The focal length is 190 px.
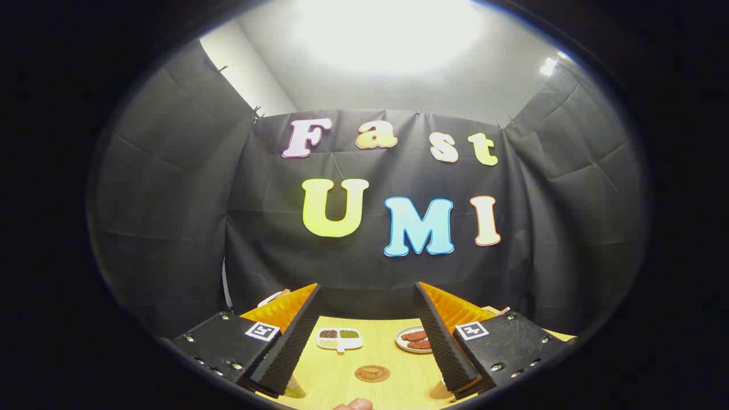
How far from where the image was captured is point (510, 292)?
710 mm

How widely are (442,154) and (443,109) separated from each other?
5.537ft

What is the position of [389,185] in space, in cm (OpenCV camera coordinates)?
(9.2, -15.0, 88.0)

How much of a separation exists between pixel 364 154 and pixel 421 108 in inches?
72.60

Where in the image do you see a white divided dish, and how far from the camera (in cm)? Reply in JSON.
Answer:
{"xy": [340, 338], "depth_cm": 50.0}

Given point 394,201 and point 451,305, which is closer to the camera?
point 451,305

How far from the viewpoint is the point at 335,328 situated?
58.2cm

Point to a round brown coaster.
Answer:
(372, 373)

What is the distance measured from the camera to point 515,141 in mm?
914

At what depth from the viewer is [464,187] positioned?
0.888 metres

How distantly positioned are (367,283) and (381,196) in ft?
1.483

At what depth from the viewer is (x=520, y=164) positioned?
882 mm

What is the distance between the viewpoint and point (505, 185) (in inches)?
35.05

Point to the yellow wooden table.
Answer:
[387,353]

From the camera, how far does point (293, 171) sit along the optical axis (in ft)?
2.962

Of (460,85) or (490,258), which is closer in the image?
(490,258)

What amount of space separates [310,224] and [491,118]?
2698mm

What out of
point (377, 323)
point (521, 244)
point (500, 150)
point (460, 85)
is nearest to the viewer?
point (377, 323)

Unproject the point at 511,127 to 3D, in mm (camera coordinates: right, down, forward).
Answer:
(1070, -735, 955)

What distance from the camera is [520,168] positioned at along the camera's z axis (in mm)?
878
